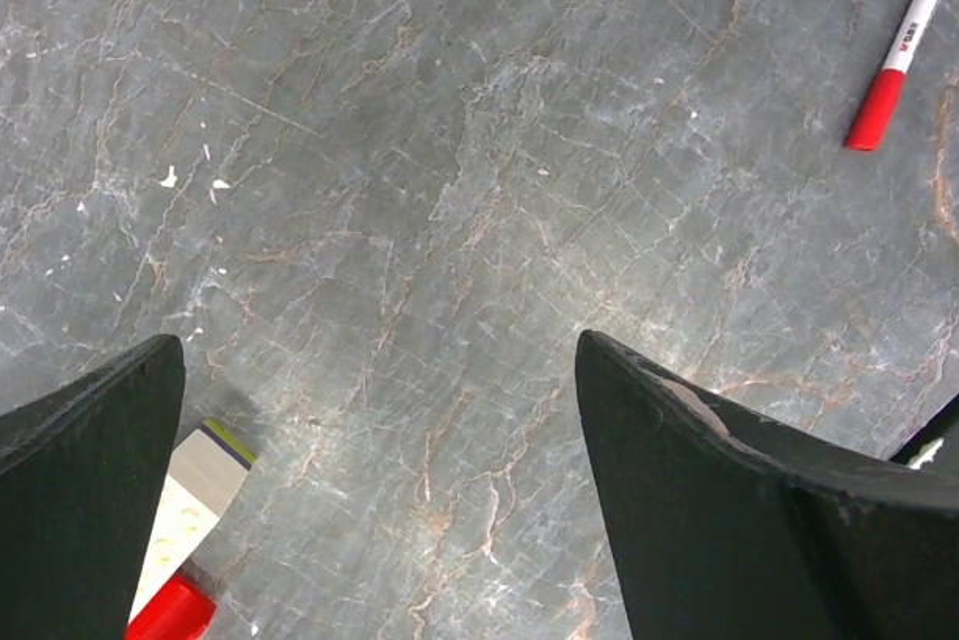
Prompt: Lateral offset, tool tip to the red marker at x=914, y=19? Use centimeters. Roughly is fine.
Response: Roughly 26 centimeters right.

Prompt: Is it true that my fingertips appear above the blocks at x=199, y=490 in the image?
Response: Yes.

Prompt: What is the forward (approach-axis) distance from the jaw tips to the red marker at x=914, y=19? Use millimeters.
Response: Roughly 216 millimeters.

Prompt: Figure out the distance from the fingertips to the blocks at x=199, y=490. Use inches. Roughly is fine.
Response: Around 6 inches to the blocks at x=199, y=490.

